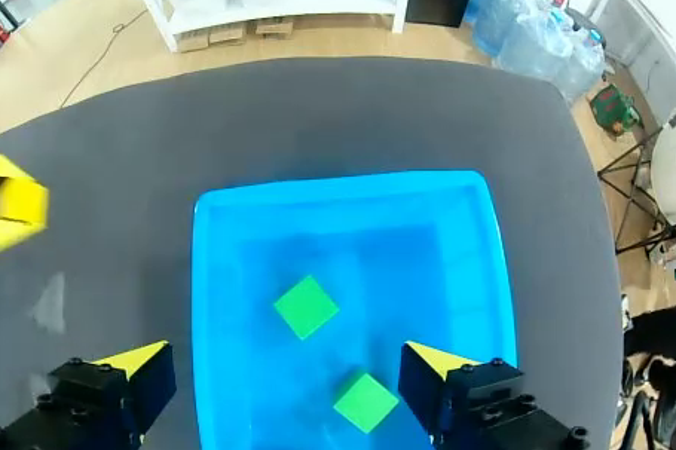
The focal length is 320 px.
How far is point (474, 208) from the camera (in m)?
0.164
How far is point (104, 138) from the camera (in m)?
0.284
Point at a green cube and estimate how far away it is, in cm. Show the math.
Location: (306, 306)
Edge pixels: (286, 323), (324, 292)
Apparent size = sqrt((324 - 286)^2 + (323 - 292)^2) = 49 px
Real size: about 2.9 cm
Depth = focal length * real size / apparent size = 320 * 2.9 / 49 = 18.9 cm
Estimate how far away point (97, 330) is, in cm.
22.7
